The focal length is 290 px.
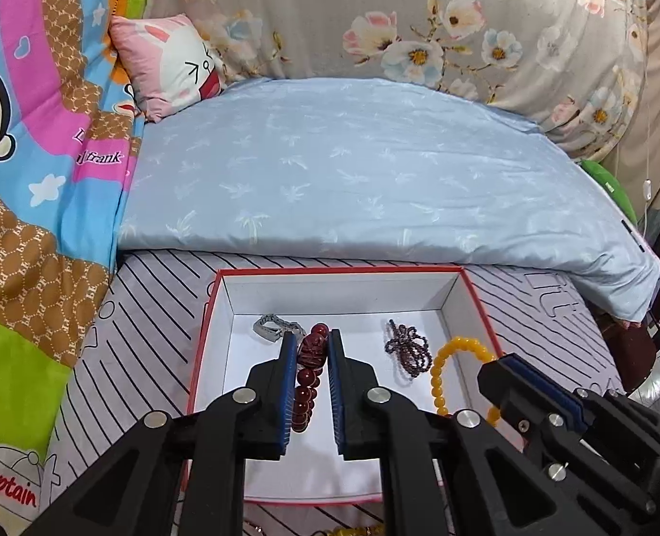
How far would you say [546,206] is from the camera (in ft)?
1.480

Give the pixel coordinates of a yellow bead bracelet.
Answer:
(437, 367)

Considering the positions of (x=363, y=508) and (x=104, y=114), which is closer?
(x=363, y=508)

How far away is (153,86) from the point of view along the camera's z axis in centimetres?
54.6

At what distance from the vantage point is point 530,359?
0.259 m

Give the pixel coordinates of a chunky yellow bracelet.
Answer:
[343, 534]

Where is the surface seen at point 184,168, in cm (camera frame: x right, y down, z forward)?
(-23.4, -16.1, 41.3)

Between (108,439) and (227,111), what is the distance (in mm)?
716

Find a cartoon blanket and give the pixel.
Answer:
(1, 192)

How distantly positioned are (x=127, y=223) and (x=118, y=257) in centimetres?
5.5

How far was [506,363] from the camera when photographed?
0.114 meters

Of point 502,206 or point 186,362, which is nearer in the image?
point 186,362

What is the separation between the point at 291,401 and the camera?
8.3 centimetres

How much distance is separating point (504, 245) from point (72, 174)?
0.629 meters

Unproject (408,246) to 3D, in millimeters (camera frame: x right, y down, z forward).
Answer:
(91, -24, 330)

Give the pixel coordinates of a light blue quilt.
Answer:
(358, 178)

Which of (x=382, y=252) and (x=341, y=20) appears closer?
(x=382, y=252)

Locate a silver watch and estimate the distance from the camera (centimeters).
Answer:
[270,325], 27.2 centimeters

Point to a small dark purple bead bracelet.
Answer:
(408, 352)

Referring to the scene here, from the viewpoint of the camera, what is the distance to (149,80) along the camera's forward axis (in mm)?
531

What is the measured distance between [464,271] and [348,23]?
2.929ft

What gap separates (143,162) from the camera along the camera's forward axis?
42.8 centimetres

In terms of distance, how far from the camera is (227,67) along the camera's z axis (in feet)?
2.627
